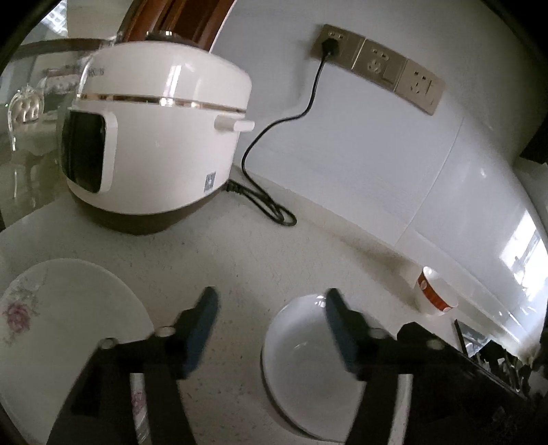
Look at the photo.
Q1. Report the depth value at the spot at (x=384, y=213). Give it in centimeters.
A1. 36.4

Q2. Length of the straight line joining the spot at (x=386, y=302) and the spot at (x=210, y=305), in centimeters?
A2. 29.6

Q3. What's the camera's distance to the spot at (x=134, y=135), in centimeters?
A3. 13.8

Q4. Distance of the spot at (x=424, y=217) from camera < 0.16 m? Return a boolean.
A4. false

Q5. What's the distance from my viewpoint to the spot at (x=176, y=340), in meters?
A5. 0.071

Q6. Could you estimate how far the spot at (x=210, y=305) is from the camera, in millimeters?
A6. 102

